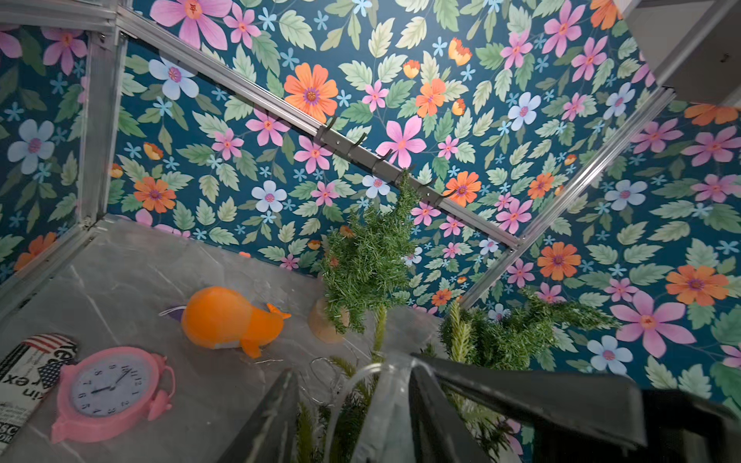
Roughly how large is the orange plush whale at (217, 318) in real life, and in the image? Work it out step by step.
Real size ≈ 17.4 cm
Opposite edges: (186, 307), (274, 339)
Apparent size = √((274 - 186)² + (339 - 307)²) = 94 px
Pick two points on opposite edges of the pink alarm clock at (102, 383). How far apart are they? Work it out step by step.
Real size ≈ 10.9 cm
Opposite edges: (91, 355), (123, 432)
Apparent size = √((123 - 91)² + (432 - 355)²) = 83 px
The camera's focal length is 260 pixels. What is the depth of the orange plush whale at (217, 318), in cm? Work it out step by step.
Depth = focal length × real size / apparent size = 260 × 17.4 / 94 = 48.1 cm
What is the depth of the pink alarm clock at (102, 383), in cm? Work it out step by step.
Depth = focal length × real size / apparent size = 260 × 10.9 / 83 = 34.1 cm
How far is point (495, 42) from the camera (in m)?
0.590
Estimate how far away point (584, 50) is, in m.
0.635
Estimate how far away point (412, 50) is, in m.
0.568
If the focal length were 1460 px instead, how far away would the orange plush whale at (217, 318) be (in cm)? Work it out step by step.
Depth = focal length × real size / apparent size = 1460 × 17.4 / 94 = 270.3 cm
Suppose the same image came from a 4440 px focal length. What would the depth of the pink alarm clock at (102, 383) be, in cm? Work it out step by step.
Depth = focal length × real size / apparent size = 4440 × 10.9 / 83 = 583.1 cm
